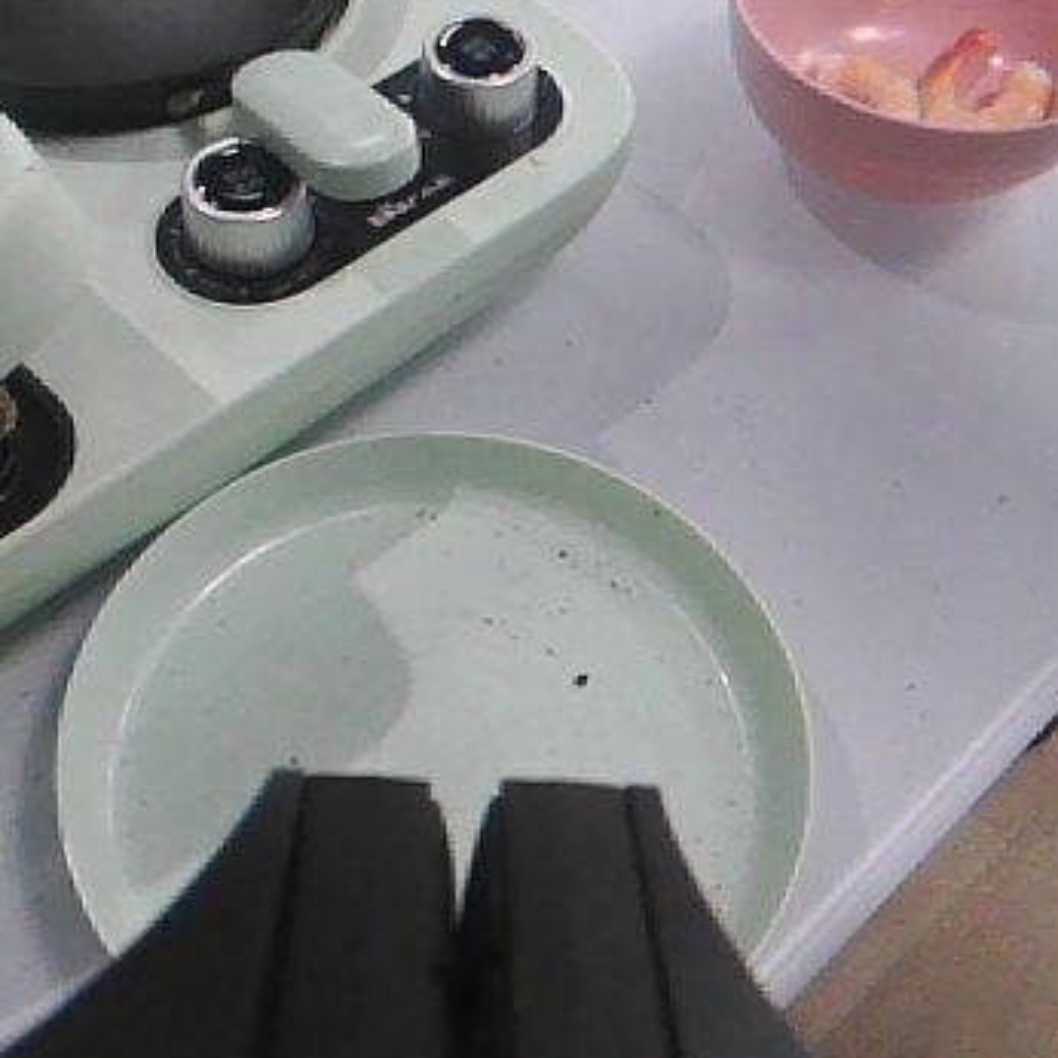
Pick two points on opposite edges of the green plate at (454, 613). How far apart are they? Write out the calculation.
Real size ~ 18.2 cm
Opposite edges: (69, 690), (799, 697)
Apparent size = sqrt((799 - 69)**2 + (697 - 690)**2) = 730 px
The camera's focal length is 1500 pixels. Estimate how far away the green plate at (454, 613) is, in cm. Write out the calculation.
Distance = focal length * real size / apparent size = 1500 * 18.2 / 730 = 37.4 cm
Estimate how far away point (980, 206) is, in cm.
51.0
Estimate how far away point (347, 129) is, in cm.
37.2
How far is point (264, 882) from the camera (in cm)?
9.6
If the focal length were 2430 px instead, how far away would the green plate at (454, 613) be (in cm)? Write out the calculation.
Distance = focal length * real size / apparent size = 2430 * 18.2 / 730 = 60.6 cm
